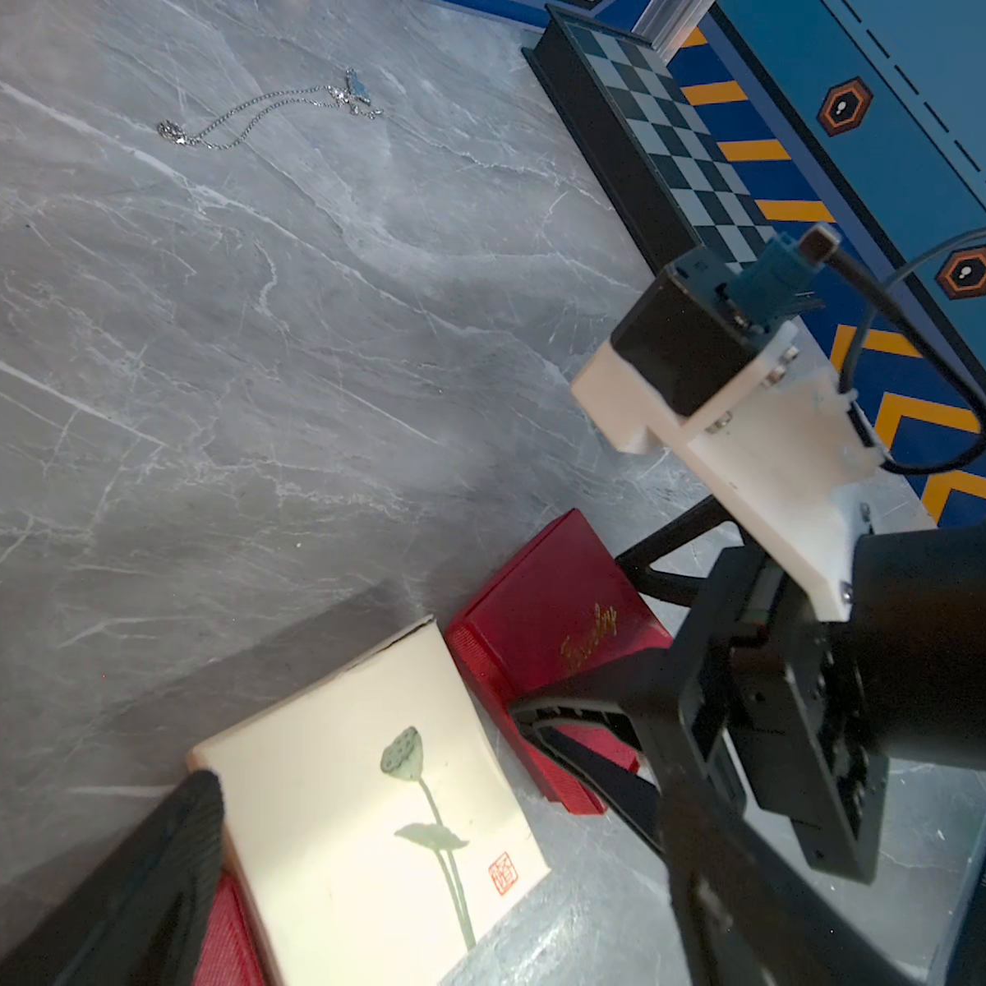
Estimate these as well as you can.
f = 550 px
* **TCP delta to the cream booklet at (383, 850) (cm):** 1.9 left, 8.0 down, 3.9 forward
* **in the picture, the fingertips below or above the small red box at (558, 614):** below
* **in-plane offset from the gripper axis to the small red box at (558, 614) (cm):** 4.7 right, 6.3 down
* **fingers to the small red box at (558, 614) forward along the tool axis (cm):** 12.2
